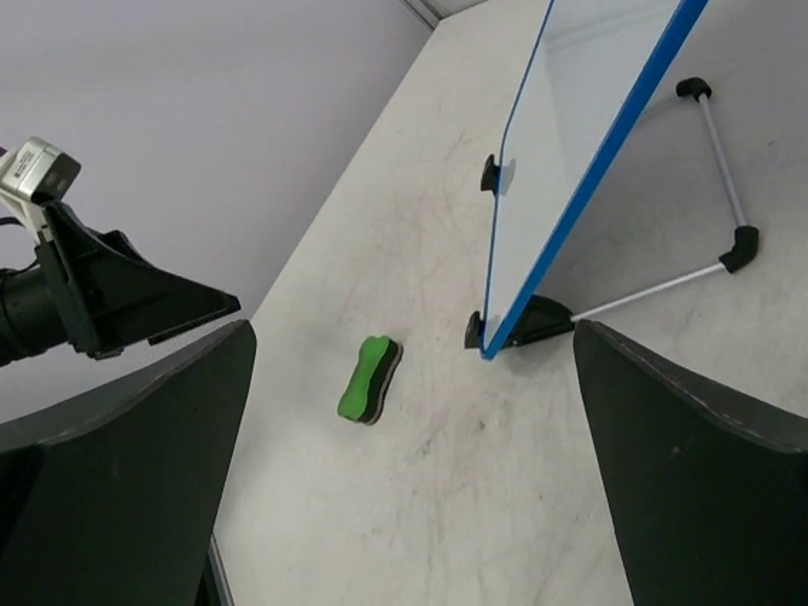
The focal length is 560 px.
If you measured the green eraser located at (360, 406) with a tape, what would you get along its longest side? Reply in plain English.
In the real world, the longest dimension of the green eraser located at (360, 406) is about 0.072 meters.
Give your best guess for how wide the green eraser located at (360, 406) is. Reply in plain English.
The true width of the green eraser located at (360, 406) is 0.031 meters.
